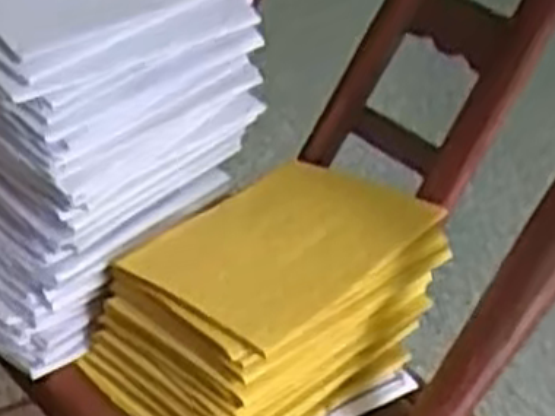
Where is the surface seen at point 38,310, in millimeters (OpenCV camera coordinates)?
(-155, 66, 698)

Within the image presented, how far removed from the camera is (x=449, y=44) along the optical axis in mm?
806

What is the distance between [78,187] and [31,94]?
0.07 meters

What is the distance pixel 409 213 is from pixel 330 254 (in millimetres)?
77

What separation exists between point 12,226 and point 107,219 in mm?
62

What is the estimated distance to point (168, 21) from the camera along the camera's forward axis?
0.68 m

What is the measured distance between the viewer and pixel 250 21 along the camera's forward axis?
0.73 metres

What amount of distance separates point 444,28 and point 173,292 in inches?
11.28

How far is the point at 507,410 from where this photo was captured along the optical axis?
1339 millimetres

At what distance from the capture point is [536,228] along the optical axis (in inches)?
27.48

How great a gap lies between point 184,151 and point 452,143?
0.20 meters

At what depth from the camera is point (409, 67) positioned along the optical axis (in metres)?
0.83

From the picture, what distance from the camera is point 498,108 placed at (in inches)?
31.33

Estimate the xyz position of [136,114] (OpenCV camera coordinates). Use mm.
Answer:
(-87, -58, 675)

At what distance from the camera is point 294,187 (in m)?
0.81

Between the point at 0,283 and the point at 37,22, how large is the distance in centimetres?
18.0

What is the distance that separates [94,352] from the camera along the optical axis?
73.3cm

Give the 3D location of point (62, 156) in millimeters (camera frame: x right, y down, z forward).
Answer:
(-128, -31, 642)
